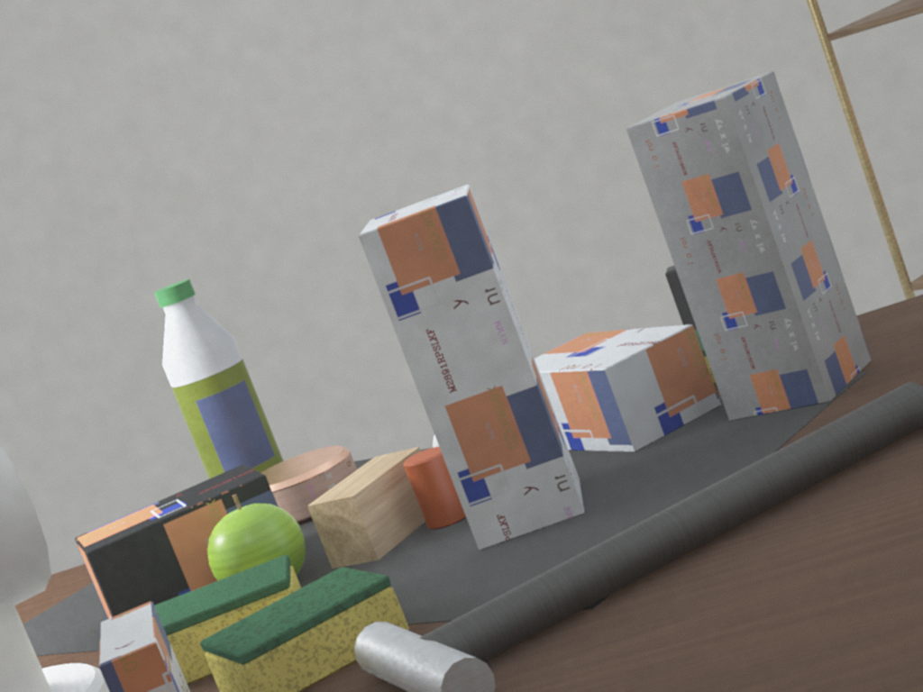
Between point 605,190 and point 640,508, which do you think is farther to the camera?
point 605,190

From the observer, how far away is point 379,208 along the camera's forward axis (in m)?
4.243

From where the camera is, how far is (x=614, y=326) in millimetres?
4273

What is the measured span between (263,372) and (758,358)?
10.874 feet

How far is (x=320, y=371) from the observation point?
4322 mm

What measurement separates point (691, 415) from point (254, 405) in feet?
1.320

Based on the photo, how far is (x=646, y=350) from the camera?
112.9 centimetres

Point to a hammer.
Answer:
[629,554]

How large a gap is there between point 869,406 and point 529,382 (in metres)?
0.197

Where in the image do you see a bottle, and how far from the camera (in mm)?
(213, 386), 1372 mm

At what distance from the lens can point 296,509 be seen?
1261 millimetres

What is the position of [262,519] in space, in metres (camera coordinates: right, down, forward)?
(-0.125, 0.109, 1.094)

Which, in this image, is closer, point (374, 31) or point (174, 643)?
point (174, 643)

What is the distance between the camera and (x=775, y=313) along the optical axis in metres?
1.067

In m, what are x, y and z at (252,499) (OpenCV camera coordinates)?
(-0.138, 0.102, 1.150)

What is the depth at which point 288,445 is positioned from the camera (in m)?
4.359

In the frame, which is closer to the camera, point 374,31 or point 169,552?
point 169,552

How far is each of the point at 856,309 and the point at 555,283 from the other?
0.736 metres

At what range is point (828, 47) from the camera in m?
1.990
